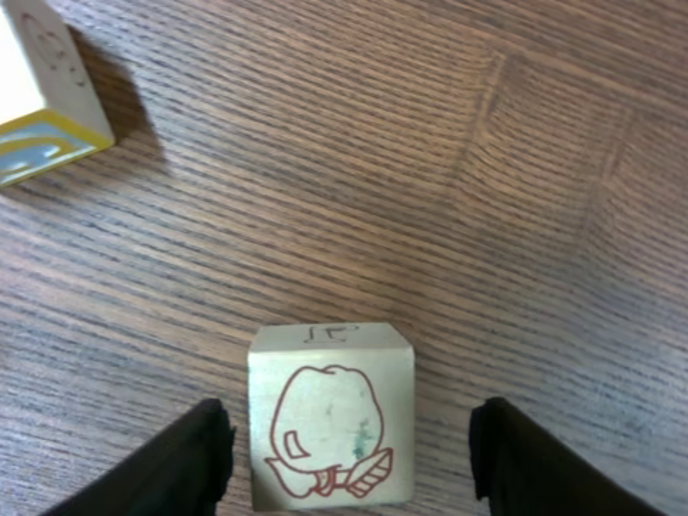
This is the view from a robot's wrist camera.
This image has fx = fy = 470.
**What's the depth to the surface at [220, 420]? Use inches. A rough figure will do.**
4 inches

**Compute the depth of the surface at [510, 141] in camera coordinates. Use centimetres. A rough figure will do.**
12 centimetres

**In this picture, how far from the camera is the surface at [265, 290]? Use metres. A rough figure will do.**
0.11 metres

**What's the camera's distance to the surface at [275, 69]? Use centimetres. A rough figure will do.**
11 centimetres

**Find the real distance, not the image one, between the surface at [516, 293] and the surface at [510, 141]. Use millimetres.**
39 millimetres

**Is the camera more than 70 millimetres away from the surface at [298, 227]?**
yep

